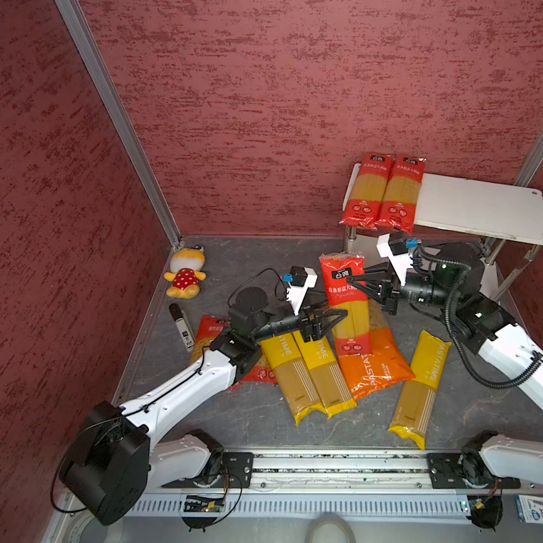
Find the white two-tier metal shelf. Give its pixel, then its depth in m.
(488, 211), 1.327 m
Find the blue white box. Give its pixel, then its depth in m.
(532, 510), 0.702 m
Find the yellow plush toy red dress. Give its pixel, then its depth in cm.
(186, 274), 104.4 cm
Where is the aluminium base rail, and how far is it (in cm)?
(300, 485), 74.2 cm
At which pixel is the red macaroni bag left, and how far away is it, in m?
(259, 370), 0.872 m
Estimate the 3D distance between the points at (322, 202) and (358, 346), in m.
0.564
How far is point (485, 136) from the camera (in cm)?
95.6
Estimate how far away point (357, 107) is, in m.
0.880
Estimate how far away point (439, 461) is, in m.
0.763
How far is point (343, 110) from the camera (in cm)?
88.7
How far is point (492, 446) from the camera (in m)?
0.631
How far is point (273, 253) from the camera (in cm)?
119.2
